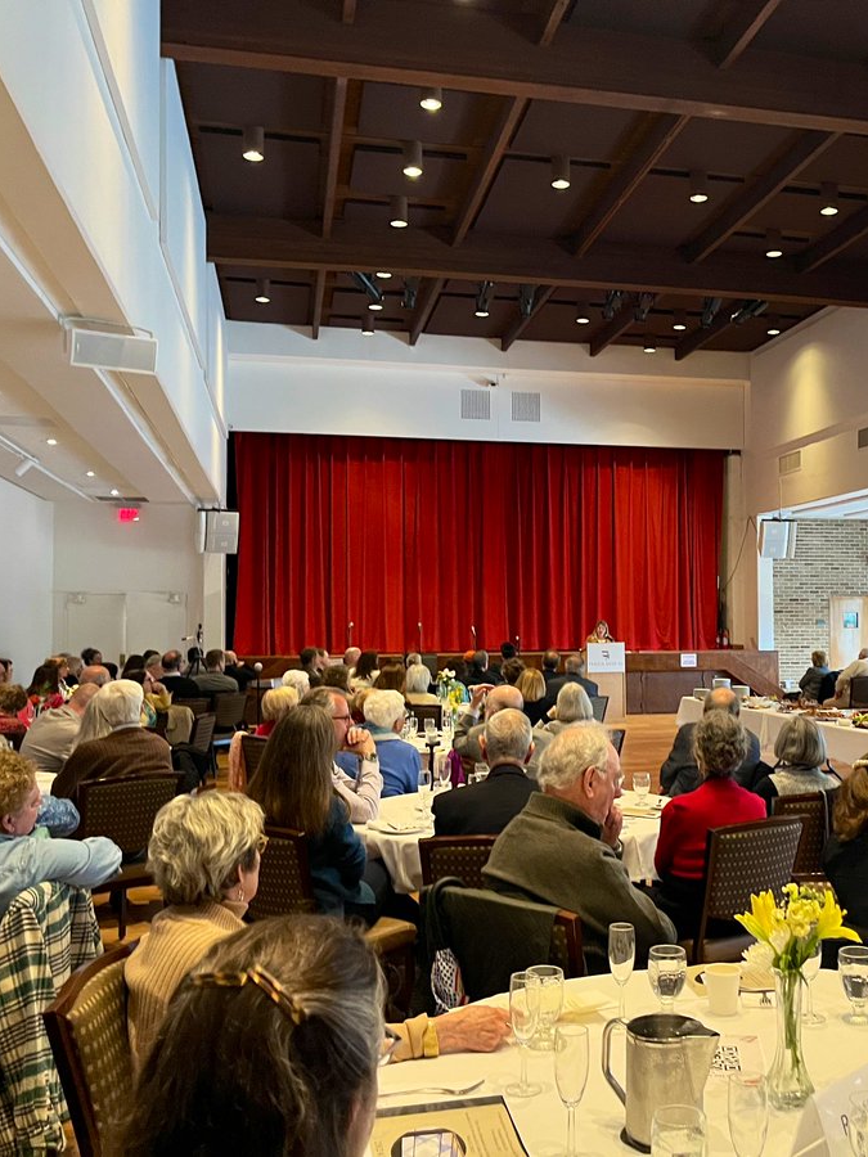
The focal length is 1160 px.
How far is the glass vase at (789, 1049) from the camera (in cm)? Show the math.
Edges: (784, 970), (792, 1110)
True size ≈ 23.0 cm
Size in the image = √((792 − 784)² + (1110 − 970)²) = 140 px
Distance = focal length × true size / size in the image = 1160 × 23.0 / 140 = 190.6 cm
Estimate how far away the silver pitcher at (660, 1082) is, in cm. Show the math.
Edges: (650, 1013), (650, 1152)
True size ≈ 20.7 cm
Size in the image = 1152 − 1013 = 139 px
Distance = focal length × true size / size in the image = 1160 × 20.7 / 139 = 172.7 cm
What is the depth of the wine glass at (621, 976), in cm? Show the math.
Edges: (622, 922), (621, 1018)
True size ≈ 18.7 cm
Size in the image = √((622 − 621)² + (1018 − 922)²) = 96 px
Distance = focal length × true size / size in the image = 1160 × 18.7 / 96 = 226.0 cm
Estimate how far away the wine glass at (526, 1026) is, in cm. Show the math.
Edges: (524, 971), (524, 1097)
True size ≈ 21.5 cm
Size in the image = 1097 − 971 = 126 px
Distance = focal length × true size / size in the image = 1160 × 21.5 / 126 = 197.9 cm
